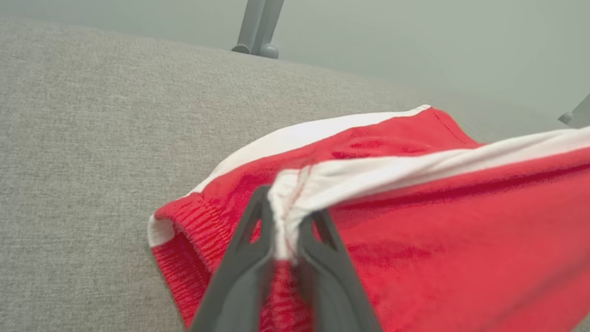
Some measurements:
What's the depth of the spot at 212,91 in this frame in cm?
=> 29.5 centimetres.
Can you measure the spot at 16,269 to the spot at 385,116 in cm?
=> 29.8 centimetres.
Which one's nearer, the spot at 121,76 or the spot at 105,327?
=> The spot at 105,327.
